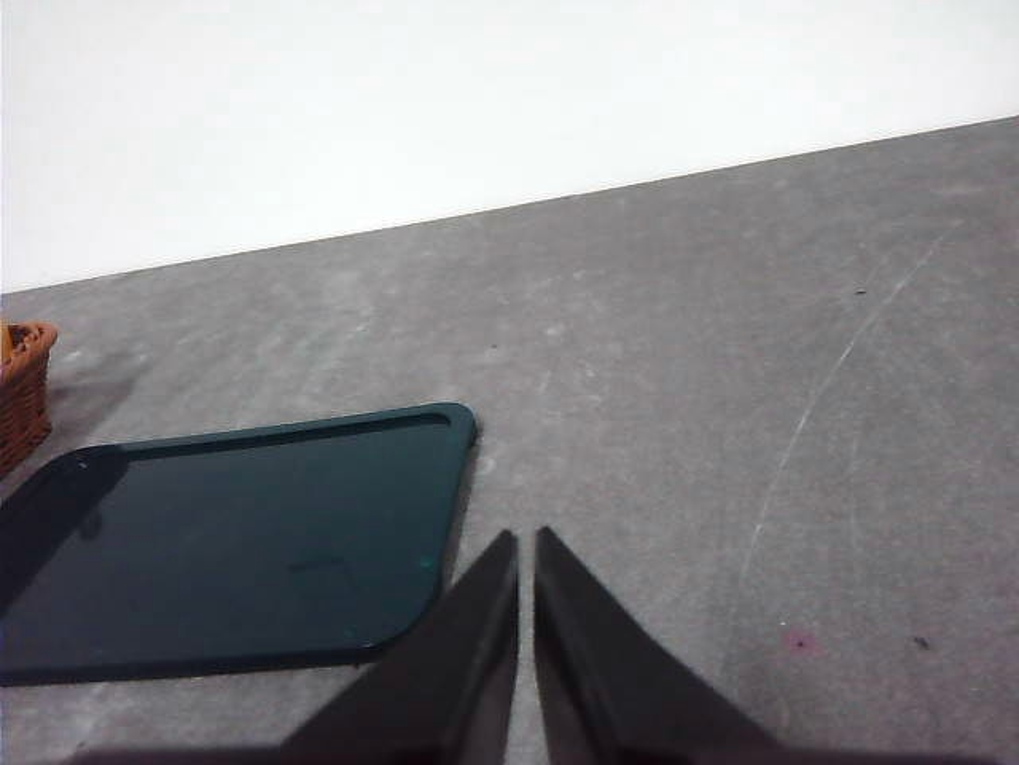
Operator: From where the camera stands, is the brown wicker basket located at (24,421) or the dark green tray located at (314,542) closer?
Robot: the dark green tray
